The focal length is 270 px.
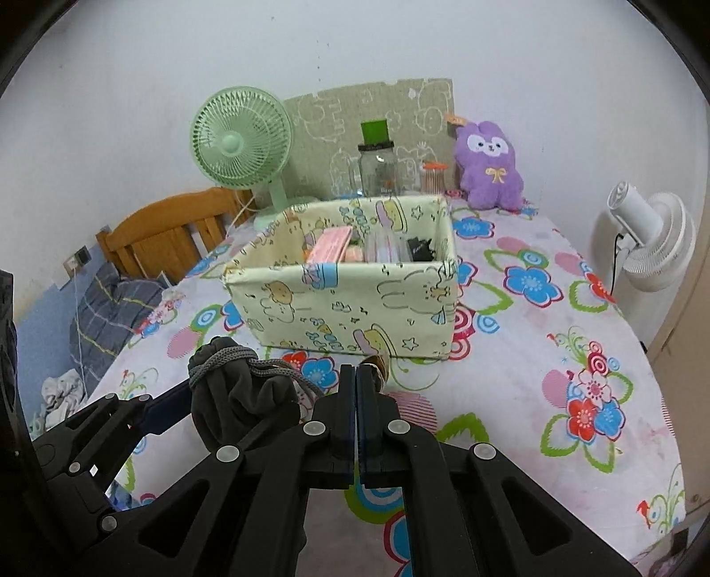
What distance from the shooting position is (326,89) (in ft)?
1.630

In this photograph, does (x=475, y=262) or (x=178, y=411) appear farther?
(x=475, y=262)

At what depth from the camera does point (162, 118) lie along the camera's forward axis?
1.802ft

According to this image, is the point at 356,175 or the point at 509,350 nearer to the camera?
the point at 509,350

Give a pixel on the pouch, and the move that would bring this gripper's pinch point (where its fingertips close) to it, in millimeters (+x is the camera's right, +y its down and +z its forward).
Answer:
(239, 399), offset (-54, 8, -15)

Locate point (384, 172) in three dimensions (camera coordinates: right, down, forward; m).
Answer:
(0.062, -0.256, 0.486)

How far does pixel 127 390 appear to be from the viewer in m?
0.256

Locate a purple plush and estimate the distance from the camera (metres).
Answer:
[488, 164], 0.439 metres

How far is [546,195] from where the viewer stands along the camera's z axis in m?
0.540

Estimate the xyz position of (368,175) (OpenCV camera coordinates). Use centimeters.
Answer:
(3.0, -25.2, 49.2)

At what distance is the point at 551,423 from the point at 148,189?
1.165m

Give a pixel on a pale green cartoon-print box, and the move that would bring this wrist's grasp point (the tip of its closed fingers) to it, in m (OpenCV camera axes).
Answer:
(341, 306), offset (-0.010, -0.035, 0.083)

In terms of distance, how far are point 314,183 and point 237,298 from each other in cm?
53.1

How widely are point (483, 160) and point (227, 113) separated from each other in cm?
49.1

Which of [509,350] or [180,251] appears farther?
[180,251]

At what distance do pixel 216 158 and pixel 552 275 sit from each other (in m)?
0.592

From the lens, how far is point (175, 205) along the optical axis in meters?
0.721

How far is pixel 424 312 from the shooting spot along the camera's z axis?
19.8cm

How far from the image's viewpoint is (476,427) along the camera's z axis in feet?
0.575

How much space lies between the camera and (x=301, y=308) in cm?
22.2
